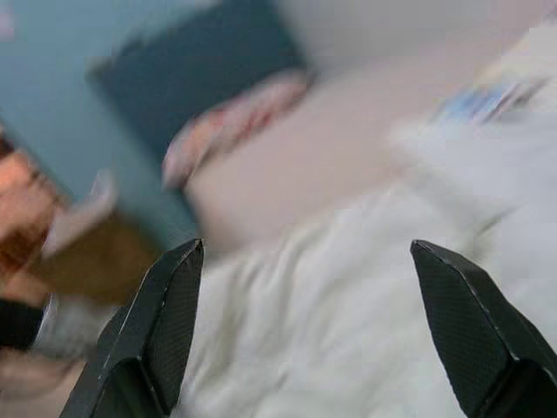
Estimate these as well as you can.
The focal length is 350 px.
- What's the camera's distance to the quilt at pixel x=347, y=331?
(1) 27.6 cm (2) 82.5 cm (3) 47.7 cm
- (1) 27.6 cm
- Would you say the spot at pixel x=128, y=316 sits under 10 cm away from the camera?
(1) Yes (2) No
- (1) Yes
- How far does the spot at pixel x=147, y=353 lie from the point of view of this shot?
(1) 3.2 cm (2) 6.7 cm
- (2) 6.7 cm
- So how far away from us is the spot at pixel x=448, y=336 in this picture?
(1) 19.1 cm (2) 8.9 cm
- (2) 8.9 cm
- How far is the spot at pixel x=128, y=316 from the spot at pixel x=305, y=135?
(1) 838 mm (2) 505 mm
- (1) 838 mm
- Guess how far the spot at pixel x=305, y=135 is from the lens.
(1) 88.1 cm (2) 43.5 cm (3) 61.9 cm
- (1) 88.1 cm
